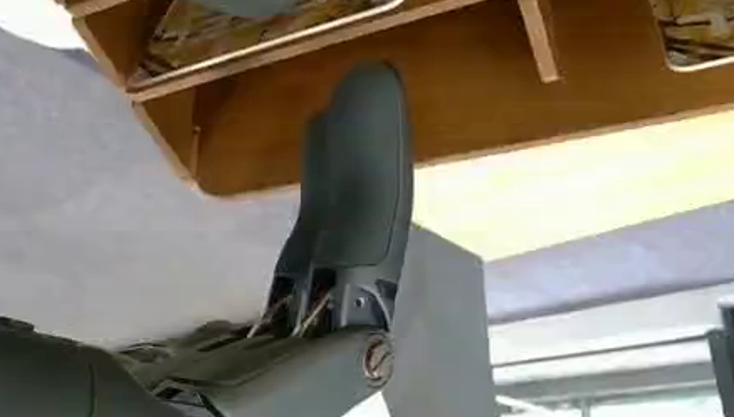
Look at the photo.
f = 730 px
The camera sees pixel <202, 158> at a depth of 19.8 centimetres.
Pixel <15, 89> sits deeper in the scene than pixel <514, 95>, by 145.1 centimetres.
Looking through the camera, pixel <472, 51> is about 17.7 centimetres away.
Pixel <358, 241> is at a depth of 13.3 centimetres.
